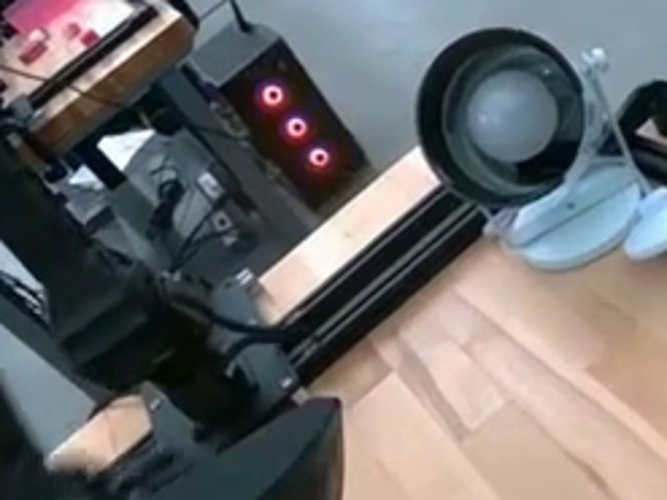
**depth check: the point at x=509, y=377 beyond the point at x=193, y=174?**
no

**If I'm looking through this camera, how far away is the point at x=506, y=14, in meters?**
3.0 metres

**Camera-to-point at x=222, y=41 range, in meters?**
2.8 metres

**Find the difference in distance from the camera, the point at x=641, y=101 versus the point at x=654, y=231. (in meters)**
0.1 metres

